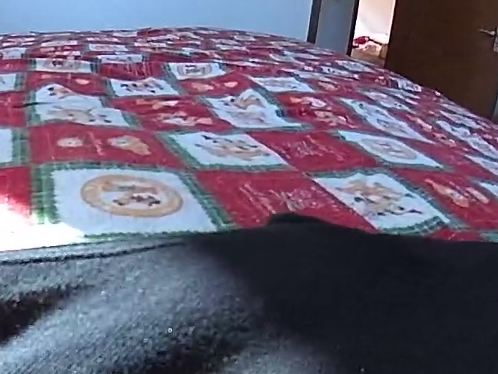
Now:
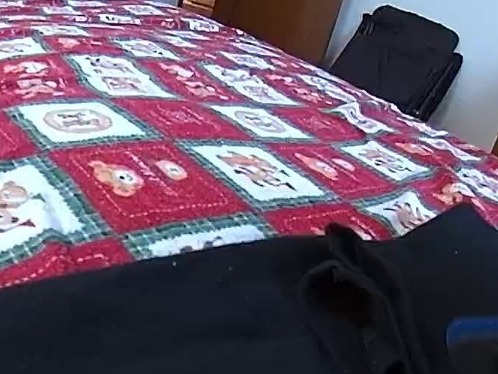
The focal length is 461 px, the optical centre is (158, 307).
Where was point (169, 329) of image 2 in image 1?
out of view
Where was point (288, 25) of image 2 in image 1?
[462, 89]
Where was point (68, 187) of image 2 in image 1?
[424, 194]
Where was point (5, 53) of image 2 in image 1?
[281, 87]
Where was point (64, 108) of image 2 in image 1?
[372, 138]
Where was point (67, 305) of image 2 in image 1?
[495, 258]
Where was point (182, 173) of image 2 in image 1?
[485, 198]
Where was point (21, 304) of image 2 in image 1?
[473, 252]
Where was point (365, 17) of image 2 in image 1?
out of view
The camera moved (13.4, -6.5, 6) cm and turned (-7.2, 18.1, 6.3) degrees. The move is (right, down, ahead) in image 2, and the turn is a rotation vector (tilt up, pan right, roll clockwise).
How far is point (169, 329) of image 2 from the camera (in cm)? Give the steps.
Same point in image 1: out of view, so can't triangulate
Depth ≈ 17.4 cm
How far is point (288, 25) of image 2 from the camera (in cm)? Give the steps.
Same point in image 1: (462, 89)
Lens distortion: too large to triangulate
Depth ≈ 227.0 cm
